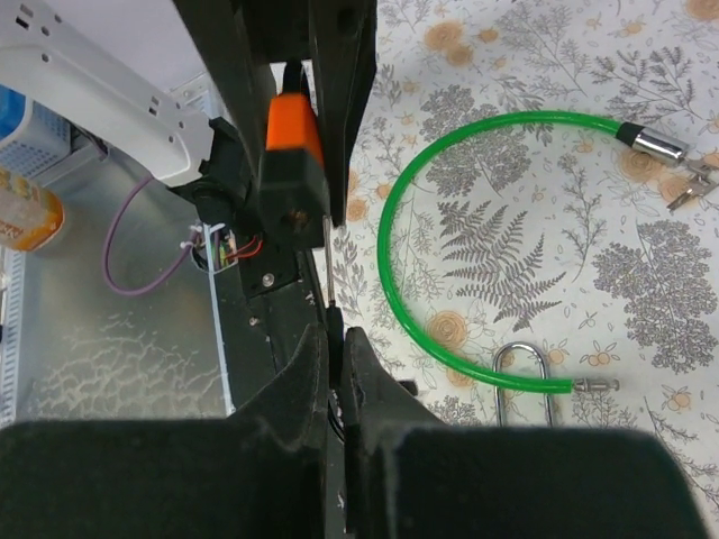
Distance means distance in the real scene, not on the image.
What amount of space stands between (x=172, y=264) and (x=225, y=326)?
13.1 cm

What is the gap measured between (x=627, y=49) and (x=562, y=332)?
30.2 cm

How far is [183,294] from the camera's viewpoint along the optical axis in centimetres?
60.0

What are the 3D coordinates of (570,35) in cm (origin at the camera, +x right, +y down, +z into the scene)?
(22.6, -25.2, 53.0)

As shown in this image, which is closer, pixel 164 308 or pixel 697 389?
pixel 697 389

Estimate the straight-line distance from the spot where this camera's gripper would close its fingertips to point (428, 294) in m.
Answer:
0.35

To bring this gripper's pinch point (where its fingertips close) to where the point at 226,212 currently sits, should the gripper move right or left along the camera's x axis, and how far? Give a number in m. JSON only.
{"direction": "left", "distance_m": 0.137}

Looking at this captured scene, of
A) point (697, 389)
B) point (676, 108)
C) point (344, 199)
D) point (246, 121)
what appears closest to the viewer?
point (246, 121)

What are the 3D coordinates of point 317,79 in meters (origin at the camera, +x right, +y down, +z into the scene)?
(-0.015, -0.066, 0.169)

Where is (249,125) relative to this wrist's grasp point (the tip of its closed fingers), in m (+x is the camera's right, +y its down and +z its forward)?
(-0.034, -0.073, 0.027)

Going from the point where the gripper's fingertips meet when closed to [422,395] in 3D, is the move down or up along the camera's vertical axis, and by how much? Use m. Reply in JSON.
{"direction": "down", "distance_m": 0.098}

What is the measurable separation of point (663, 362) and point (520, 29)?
1.266 feet

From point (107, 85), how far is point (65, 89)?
0.097ft

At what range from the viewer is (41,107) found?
28.30 inches

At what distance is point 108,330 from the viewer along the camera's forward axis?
0.63 m

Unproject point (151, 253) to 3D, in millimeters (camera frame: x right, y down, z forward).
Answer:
(-283, -22, 646)

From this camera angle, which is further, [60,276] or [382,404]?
[60,276]

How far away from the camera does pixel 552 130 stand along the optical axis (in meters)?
0.50

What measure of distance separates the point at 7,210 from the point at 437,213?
59.7 centimetres

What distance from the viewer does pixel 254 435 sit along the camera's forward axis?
0.04 metres

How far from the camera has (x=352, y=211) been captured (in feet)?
1.82

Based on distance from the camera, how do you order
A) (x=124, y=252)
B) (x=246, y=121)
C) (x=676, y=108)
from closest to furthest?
(x=246, y=121) < (x=676, y=108) < (x=124, y=252)

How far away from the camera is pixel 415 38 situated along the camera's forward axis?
0.61 meters

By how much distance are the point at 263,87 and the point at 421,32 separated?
1.616 ft

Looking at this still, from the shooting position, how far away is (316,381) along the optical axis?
9.7cm

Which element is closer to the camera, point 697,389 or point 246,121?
point 246,121

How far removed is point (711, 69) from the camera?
464 millimetres
